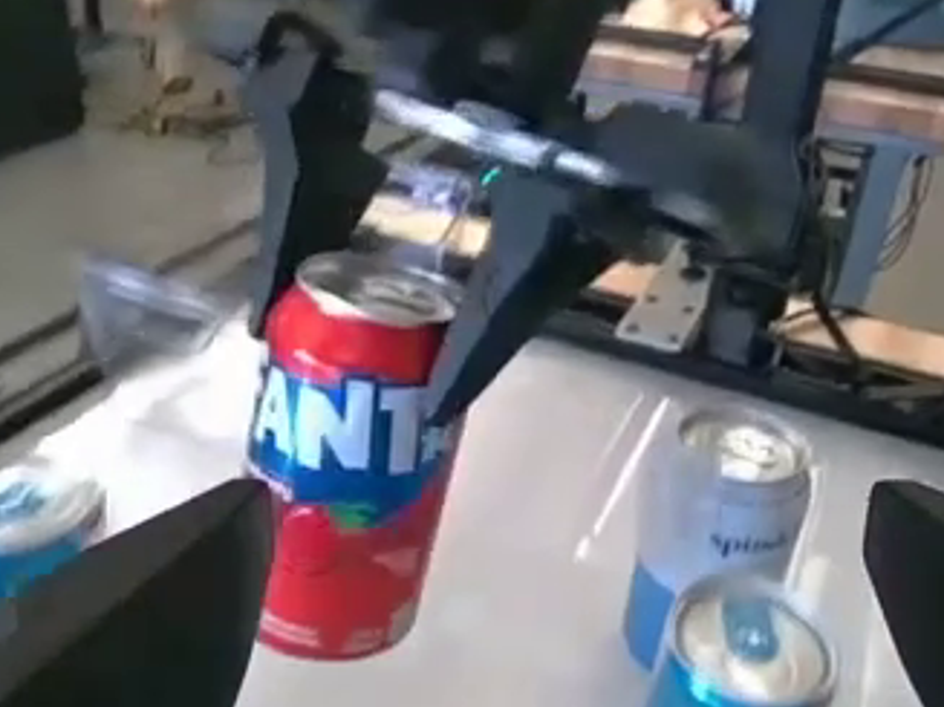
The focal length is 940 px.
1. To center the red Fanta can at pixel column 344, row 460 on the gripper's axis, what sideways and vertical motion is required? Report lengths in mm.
52 mm to the left, then 56 mm down
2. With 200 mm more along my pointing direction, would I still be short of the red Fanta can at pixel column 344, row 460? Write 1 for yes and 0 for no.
0
